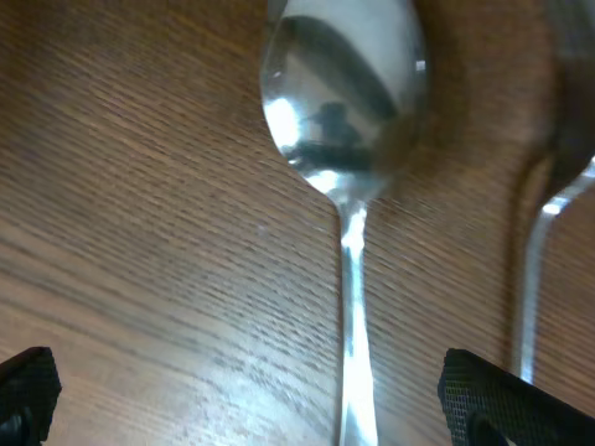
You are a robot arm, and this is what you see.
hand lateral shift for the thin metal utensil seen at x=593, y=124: 0.099 metres right
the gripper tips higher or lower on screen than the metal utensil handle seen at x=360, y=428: Higher
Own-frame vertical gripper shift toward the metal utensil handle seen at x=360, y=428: Down
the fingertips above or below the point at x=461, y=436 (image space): Above
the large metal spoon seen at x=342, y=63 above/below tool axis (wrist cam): 0.065 metres up
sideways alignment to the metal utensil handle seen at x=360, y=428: 0.043 metres right
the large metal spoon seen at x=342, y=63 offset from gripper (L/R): 0.025 metres right
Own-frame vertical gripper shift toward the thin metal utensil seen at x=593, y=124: Up
